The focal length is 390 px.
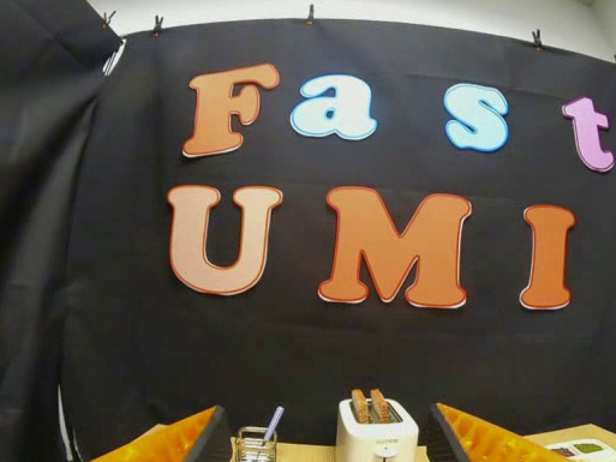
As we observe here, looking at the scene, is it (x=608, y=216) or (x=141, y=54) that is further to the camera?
(x=141, y=54)

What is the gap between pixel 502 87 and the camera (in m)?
1.013

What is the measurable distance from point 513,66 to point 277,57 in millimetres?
749

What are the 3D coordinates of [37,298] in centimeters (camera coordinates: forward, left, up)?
(75.9, 64.2, -17.1)

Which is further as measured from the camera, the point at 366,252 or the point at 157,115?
the point at 157,115

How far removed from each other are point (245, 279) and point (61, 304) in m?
0.486

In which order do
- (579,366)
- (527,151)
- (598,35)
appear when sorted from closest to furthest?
(579,366)
(527,151)
(598,35)

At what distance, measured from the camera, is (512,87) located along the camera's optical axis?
101.4cm

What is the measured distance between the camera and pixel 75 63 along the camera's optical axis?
36.78 inches

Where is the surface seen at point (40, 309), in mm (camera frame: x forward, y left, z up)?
(758, 638, -201)

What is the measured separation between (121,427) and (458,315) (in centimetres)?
89.7

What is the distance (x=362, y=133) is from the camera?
0.978 m

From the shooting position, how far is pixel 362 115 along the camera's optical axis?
3.266 ft

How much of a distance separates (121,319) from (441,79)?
1.148m

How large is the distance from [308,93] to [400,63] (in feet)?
0.998

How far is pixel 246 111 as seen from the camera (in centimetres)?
103.1

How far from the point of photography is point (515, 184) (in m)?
0.919

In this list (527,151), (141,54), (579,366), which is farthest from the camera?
(141,54)

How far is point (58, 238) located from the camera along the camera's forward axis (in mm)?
851

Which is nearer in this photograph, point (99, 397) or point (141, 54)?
point (99, 397)

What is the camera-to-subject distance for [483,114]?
97.9 centimetres

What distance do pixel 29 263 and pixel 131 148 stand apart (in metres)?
0.450

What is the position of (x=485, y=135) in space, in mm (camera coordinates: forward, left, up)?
(959, -474, 303)
